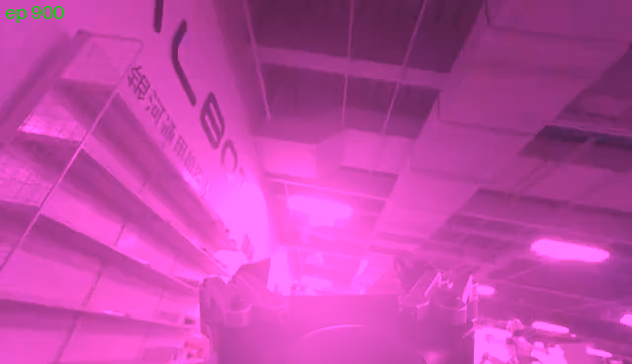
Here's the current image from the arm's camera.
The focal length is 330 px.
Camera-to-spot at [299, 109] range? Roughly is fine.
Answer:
About 516 cm
